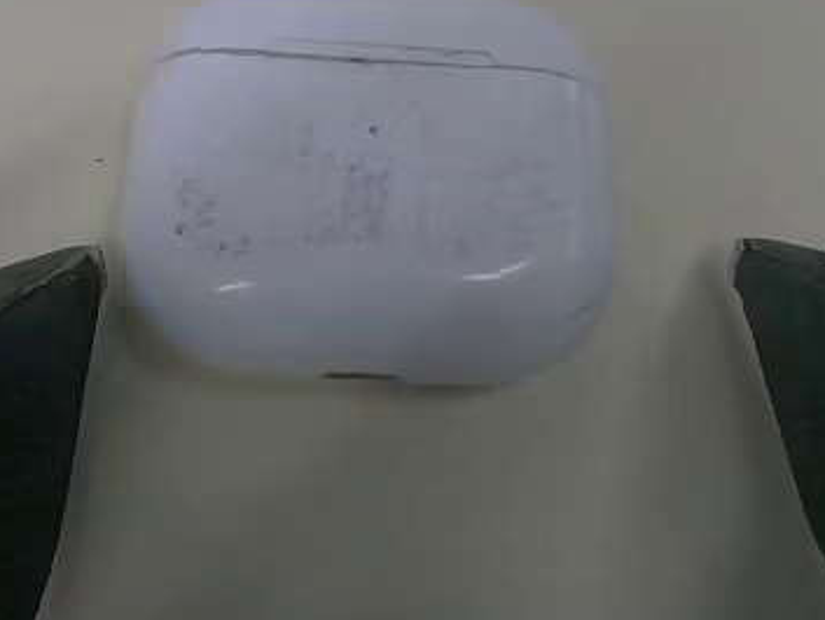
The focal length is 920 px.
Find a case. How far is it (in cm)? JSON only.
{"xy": [370, 181], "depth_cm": 8.9}
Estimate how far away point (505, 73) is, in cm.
9.6
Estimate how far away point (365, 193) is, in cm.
8.9
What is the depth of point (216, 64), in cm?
9.5
